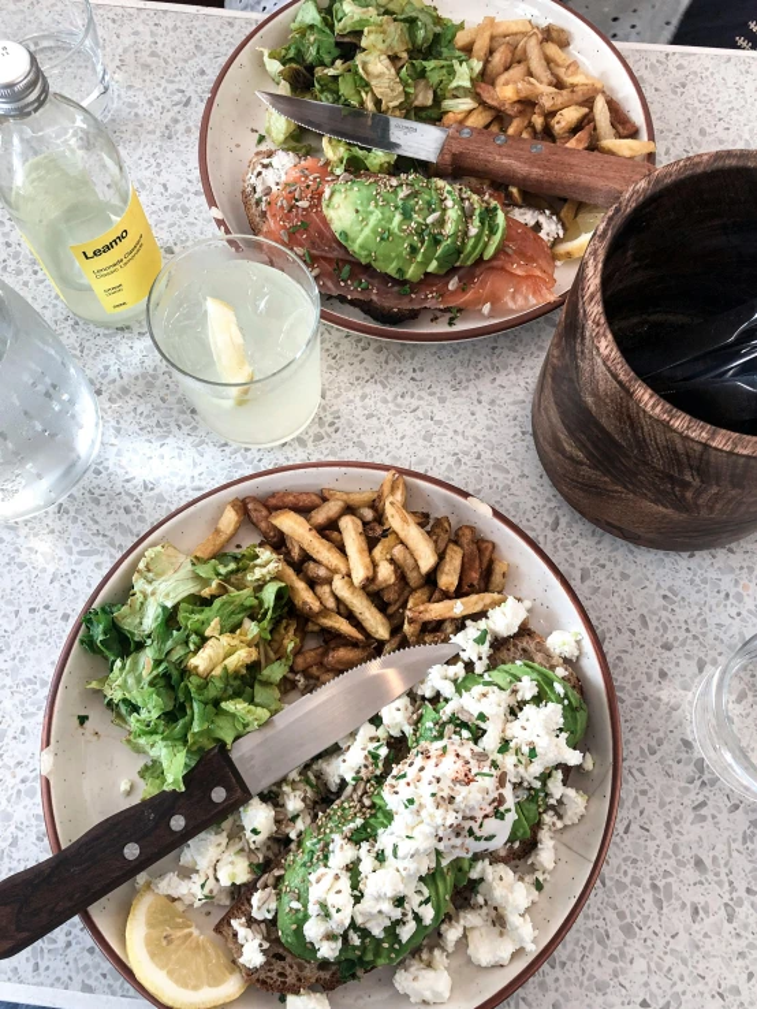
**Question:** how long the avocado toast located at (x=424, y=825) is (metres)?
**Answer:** 0.179

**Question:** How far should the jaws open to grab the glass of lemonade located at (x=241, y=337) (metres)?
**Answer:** 0.074

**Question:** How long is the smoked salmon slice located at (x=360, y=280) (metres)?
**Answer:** 0.146

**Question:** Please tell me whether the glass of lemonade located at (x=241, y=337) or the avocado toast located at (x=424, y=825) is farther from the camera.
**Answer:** glass of lemonade

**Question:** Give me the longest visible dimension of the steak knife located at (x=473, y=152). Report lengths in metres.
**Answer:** 0.195

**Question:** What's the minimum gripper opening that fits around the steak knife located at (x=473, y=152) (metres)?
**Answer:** 0.023

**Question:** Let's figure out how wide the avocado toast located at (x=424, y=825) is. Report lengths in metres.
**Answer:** 0.112

